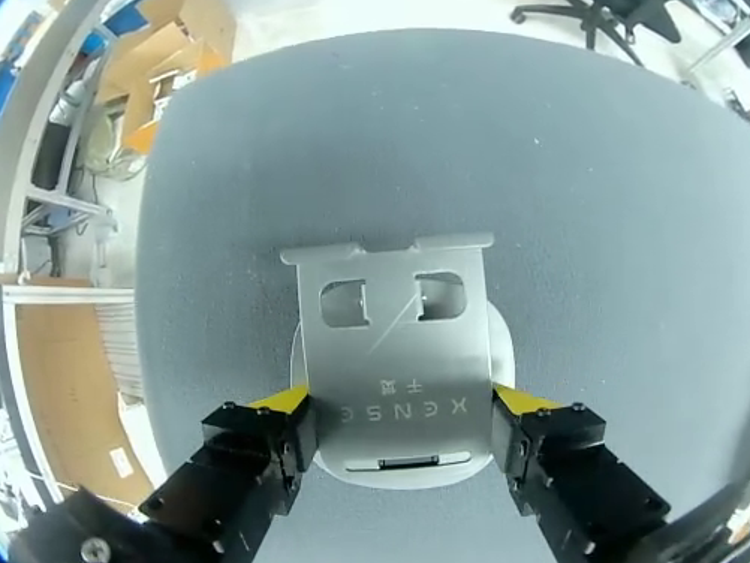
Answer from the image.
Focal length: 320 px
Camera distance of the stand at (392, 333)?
Close to 10.2 cm.

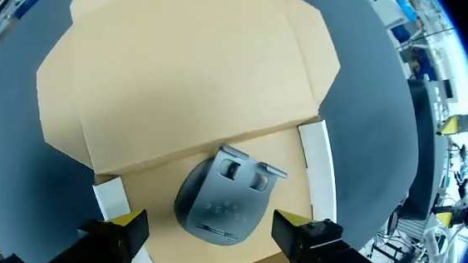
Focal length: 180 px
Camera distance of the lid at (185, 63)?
Close to 11.2 cm.

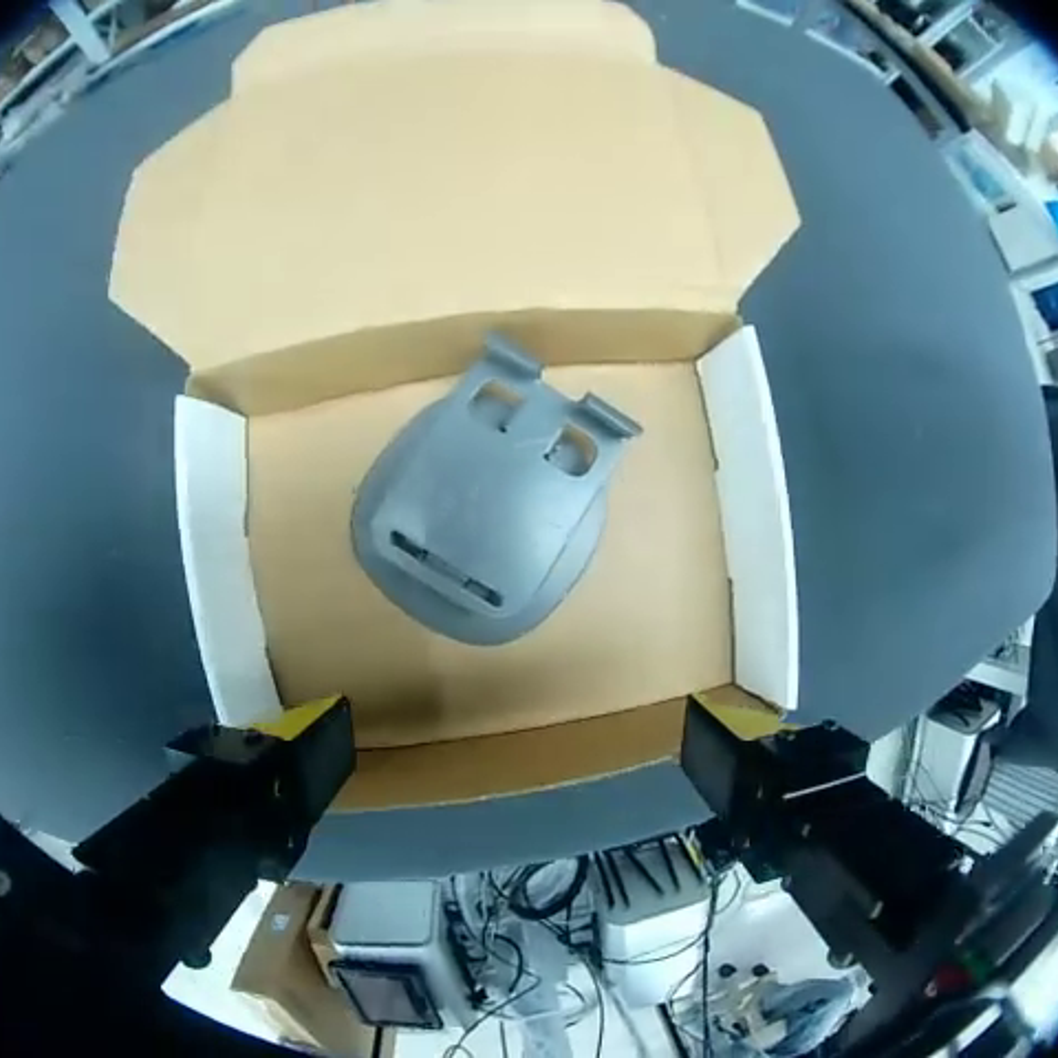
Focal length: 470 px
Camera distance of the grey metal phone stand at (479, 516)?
Close to 16.1 cm.

